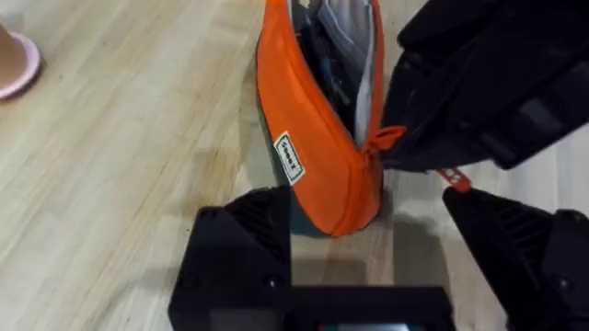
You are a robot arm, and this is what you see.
Quick check: how far is pixel [444, 275] from the bag near [317, 138]?
A) 0.102 m
B) 0.160 m
B) 0.160 m
Looking at this photo, what's the depth of the bag near [317, 138]?
A) 0.301 m
B) 0.214 m
B) 0.214 m
Guess how far pixel [162, 143] is from the lens.
A) 0.160 m
B) 0.296 m
B) 0.296 m
Which sits closer to the camera, pixel [119, 51] or pixel [17, 134], in this frame?
A) pixel [17, 134]
B) pixel [119, 51]
A) pixel [17, 134]
Which is closer: pixel [444, 275], pixel [289, 312]?
A) pixel [289, 312]
B) pixel [444, 275]
A) pixel [289, 312]
Relative to the camera, is pixel [391, 176] nearer than pixel [132, 281]?
A) Yes
B) No
B) No
